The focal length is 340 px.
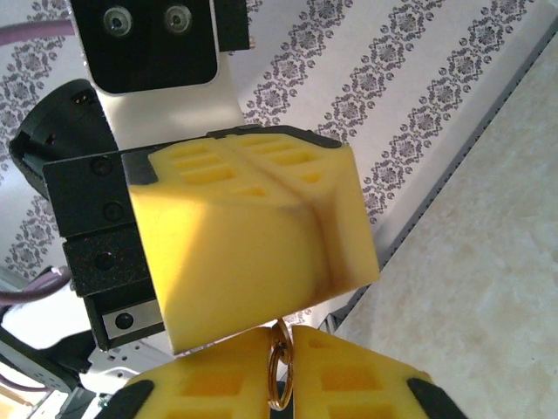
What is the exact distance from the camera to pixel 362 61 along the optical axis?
2.045 ft

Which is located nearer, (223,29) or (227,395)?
(227,395)

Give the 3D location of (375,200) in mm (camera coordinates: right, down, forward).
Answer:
(191, -25, 680)

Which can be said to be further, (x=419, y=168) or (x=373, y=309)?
(x=419, y=168)

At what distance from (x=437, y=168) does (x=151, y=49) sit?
653mm

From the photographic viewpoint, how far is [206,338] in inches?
2.46

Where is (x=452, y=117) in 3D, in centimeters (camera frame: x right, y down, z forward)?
(32.6, -18.0, 64.2)

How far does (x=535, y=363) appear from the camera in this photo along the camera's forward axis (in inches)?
11.41

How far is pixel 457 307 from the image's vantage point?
40.7 centimetres

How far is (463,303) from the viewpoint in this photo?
0.40 metres

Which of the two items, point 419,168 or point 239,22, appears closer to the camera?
point 239,22

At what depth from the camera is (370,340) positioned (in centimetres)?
53.5

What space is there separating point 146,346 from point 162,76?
0.38 metres

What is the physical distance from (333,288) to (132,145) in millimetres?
104

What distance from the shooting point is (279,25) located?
611 mm

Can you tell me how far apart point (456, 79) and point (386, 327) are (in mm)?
464

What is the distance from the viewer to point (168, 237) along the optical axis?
0.06 m
